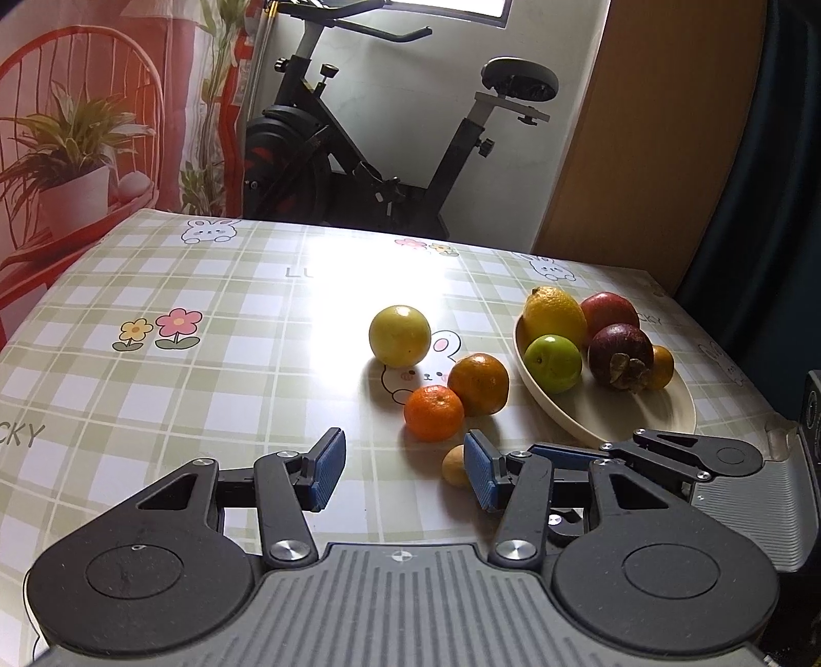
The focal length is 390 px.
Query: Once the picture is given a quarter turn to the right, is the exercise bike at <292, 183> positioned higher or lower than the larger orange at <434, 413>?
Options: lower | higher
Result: higher
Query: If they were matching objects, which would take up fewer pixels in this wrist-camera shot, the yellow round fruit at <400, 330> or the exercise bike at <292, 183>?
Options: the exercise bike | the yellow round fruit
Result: the exercise bike
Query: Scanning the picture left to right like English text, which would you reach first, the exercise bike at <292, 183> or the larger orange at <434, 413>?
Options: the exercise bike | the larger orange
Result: the exercise bike
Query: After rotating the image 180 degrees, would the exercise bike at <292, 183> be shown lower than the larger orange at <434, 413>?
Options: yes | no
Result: yes
